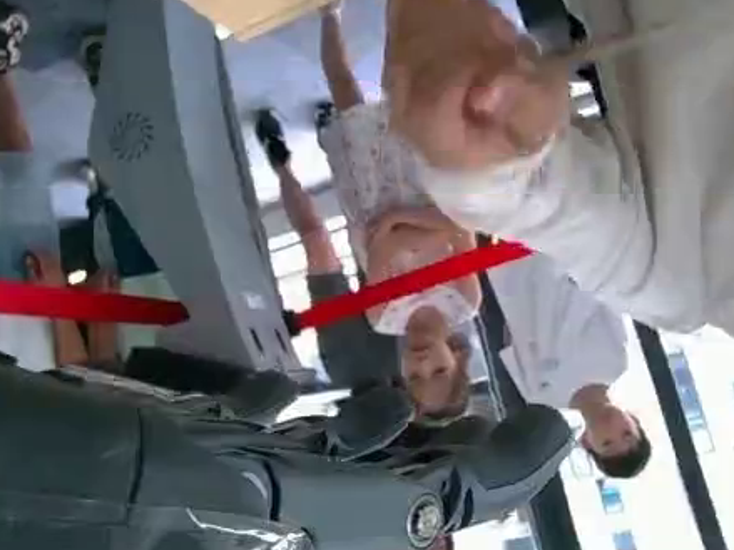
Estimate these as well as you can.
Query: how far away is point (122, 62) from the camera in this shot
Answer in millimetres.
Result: 1366mm
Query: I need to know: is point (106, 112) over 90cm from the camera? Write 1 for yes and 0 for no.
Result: 1
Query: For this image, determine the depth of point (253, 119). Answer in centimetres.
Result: 269.8cm
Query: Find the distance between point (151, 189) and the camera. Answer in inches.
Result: 52.0in
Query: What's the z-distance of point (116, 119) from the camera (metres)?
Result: 1.362m
